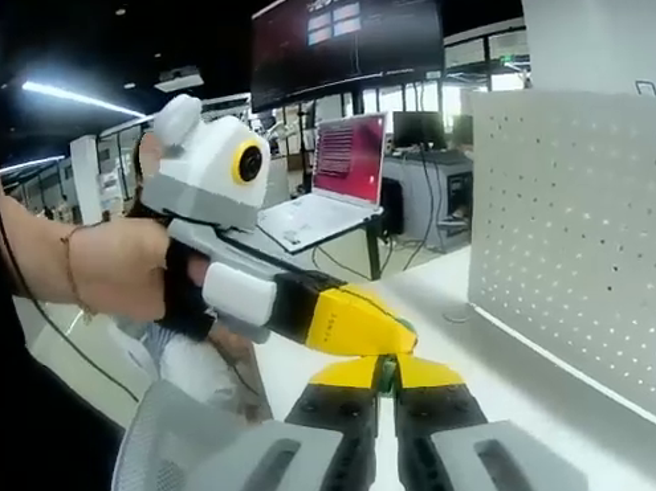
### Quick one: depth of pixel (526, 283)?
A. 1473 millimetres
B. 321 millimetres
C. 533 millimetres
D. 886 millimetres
B.

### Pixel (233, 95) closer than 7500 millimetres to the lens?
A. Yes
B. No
A.

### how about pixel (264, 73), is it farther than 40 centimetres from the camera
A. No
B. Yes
B.

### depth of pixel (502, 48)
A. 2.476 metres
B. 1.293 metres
A.

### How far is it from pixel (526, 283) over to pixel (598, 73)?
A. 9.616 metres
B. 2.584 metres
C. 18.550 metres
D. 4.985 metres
B.

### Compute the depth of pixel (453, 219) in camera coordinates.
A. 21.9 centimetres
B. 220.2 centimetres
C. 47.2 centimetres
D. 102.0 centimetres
B.

